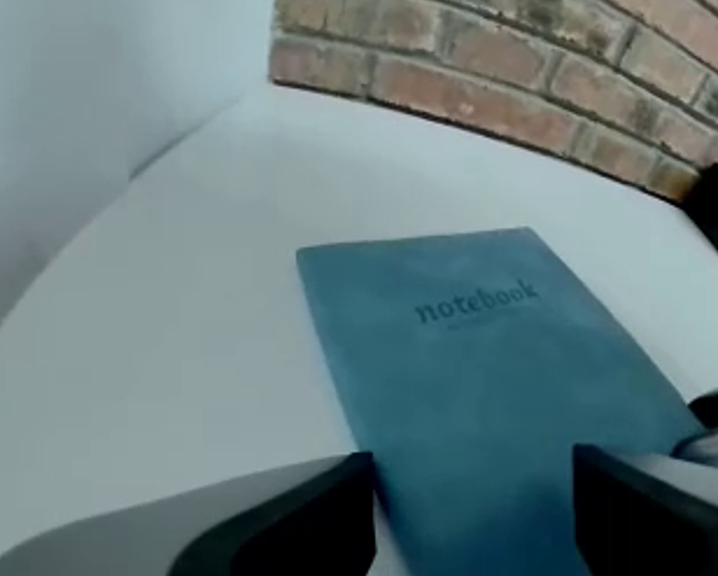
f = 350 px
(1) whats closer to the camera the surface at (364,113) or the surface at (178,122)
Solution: surface at (178,122)
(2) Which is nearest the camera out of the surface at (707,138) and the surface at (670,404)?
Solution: surface at (670,404)
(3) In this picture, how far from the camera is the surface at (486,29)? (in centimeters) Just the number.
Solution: 28.3
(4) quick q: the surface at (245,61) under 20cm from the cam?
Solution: no
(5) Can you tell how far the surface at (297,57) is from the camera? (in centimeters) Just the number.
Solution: 34.2
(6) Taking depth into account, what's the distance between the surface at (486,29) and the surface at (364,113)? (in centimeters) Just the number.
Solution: 14.8
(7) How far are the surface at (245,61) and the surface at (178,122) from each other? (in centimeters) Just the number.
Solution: 10.8
